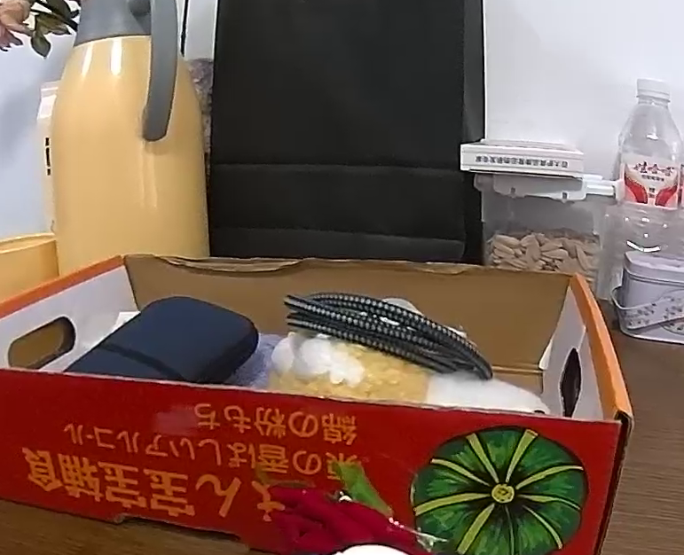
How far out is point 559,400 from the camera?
33.2cm

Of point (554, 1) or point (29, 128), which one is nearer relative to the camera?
point (554, 1)

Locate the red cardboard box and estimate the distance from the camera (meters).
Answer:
[160,473], 0.238 meters

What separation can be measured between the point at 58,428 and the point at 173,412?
0.059 metres

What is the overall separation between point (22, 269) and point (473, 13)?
46.2 cm

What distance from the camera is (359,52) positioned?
576mm

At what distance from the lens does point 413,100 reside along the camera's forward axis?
56.2 cm

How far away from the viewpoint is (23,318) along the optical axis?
369 mm

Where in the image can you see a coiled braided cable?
(384, 323)

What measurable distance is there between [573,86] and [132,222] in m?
0.434

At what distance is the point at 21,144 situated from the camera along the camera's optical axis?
0.866 metres

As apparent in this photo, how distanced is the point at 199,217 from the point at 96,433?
13.79 inches

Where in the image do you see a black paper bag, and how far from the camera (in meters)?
(343, 111), 0.591 meters

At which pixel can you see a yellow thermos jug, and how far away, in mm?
(127, 152), 510 mm

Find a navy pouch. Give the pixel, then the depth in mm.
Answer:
[164,347], 320 mm

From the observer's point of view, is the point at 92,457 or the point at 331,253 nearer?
the point at 92,457

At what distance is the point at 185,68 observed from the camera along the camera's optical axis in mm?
552

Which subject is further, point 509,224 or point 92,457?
point 509,224

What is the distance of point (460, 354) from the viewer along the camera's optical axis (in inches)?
9.71

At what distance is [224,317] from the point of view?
0.353 meters

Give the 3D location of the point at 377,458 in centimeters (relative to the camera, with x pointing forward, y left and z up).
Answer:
(21.1, -1.2, -5.9)

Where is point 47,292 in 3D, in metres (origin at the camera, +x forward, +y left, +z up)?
(0.395, 0.188, -0.003)
